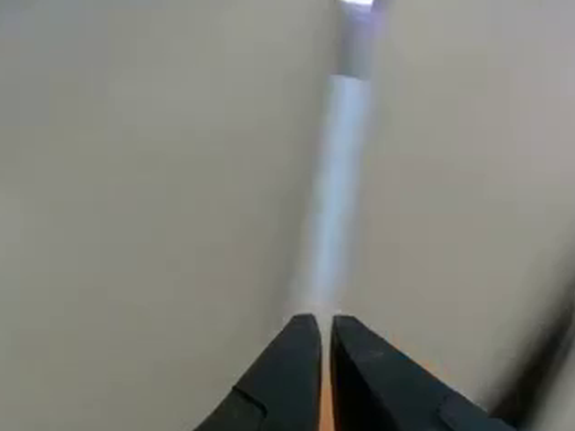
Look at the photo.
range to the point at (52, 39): 129 mm
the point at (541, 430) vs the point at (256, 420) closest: The point at (256, 420)
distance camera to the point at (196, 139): 129 mm
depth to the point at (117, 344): 125 mm
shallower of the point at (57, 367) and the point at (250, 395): The point at (250, 395)
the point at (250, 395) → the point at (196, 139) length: 70 mm
